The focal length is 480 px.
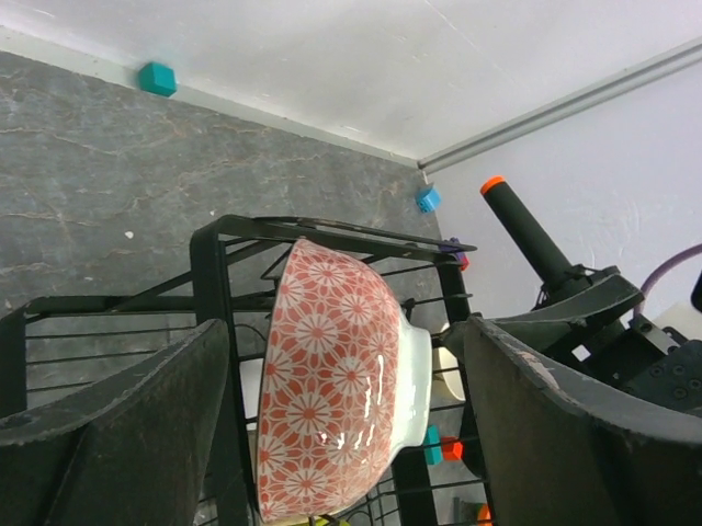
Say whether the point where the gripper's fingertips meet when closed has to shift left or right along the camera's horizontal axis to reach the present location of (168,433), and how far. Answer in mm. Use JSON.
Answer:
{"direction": "left", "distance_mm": 35}

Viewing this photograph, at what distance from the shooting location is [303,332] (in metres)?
0.157

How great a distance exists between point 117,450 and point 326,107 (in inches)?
25.10

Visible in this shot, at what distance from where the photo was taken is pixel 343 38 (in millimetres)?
516

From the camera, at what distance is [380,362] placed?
165 mm

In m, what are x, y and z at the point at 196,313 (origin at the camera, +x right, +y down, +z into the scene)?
(-0.059, 0.020, 0.182)

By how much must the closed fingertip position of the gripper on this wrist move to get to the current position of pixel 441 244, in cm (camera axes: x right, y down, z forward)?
(6.5, -3.2, 18.0)

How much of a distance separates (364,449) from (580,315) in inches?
6.25

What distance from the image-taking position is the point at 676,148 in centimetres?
73.7

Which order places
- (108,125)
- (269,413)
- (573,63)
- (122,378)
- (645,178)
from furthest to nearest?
(645,178)
(573,63)
(108,125)
(269,413)
(122,378)

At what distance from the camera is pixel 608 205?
0.793 metres

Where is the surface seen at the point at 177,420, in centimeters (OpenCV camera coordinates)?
(-3.8, 3.4, 10.2)

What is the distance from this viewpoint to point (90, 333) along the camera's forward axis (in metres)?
0.365

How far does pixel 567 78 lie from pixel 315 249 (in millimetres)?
719

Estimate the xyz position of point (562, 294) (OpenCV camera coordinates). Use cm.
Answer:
(22.3, 3.3, 49.9)

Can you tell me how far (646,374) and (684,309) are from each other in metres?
0.057

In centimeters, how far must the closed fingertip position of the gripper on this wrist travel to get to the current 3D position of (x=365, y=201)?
60.2

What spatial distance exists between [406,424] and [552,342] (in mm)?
123

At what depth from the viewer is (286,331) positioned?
156mm

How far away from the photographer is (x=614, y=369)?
0.264 meters

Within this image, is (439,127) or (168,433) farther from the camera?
(439,127)

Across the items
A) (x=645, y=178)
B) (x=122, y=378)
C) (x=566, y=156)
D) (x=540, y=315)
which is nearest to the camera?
(x=122, y=378)

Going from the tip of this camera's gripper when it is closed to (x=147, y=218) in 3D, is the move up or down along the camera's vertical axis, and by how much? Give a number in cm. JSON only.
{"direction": "up", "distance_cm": 6.0}

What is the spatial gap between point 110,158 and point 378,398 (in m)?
0.369

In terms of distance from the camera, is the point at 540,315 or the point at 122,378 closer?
the point at 122,378

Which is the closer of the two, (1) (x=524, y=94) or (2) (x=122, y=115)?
(2) (x=122, y=115)

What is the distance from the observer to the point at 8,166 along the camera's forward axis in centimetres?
35.2
